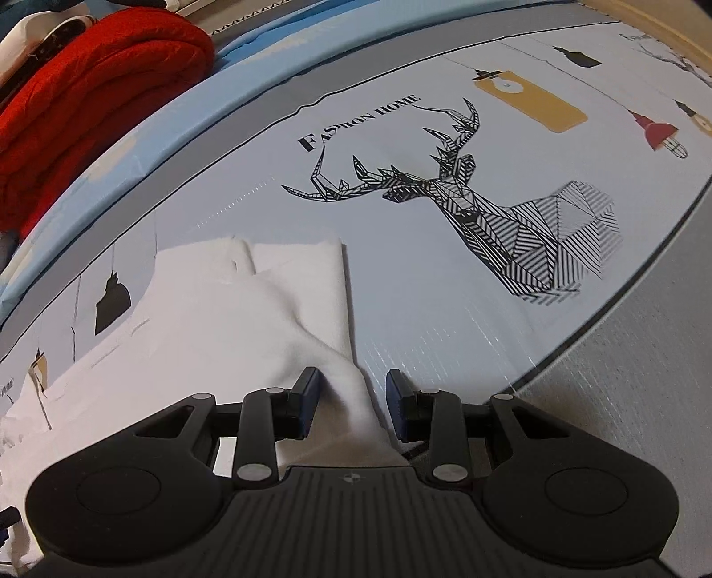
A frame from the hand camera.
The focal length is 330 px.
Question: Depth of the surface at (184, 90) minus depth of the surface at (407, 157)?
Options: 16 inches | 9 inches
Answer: 9 inches

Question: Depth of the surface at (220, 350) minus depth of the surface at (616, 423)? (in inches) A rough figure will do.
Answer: 3 inches

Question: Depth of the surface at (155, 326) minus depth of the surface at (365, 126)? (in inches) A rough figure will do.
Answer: -2 inches

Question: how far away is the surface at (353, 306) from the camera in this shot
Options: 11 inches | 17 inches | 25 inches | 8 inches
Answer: 8 inches

